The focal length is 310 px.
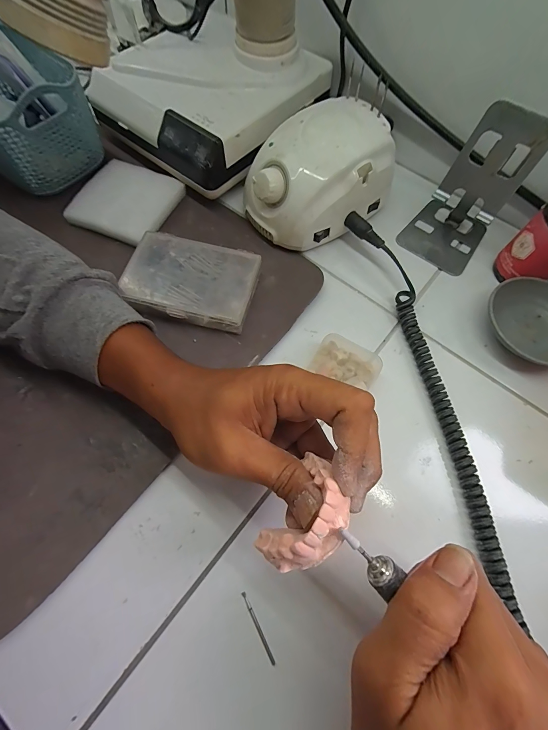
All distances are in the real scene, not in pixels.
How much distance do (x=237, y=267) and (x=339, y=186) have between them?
119 millimetres

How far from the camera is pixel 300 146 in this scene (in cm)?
28.3

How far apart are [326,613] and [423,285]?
0.300 metres

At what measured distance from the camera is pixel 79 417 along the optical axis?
0.257m

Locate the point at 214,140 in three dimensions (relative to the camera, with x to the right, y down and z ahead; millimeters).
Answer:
(-58, -217, 300)

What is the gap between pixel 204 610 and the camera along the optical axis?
213 millimetres

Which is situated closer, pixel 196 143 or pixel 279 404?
pixel 279 404

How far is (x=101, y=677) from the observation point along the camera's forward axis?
0.199m

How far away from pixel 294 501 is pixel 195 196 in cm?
33.4

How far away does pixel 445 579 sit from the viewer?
0.145m

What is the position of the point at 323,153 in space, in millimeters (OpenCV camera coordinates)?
(45, -190, 279)

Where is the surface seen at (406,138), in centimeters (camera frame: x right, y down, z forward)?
(16.1, -27.5, 37.8)

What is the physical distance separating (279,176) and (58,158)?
24.0 centimetres

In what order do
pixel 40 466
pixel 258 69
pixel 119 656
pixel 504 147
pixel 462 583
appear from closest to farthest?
1. pixel 462 583
2. pixel 119 656
3. pixel 40 466
4. pixel 504 147
5. pixel 258 69

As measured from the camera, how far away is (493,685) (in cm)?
12.1

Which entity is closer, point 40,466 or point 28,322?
point 28,322

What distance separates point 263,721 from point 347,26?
1.864 feet

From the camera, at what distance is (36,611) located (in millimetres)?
209

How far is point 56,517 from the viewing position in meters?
0.231

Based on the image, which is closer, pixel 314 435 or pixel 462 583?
pixel 462 583

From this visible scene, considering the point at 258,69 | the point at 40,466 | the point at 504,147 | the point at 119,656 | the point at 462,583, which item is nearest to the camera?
the point at 462,583

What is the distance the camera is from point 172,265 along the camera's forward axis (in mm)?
294

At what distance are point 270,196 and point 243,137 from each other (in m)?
0.080
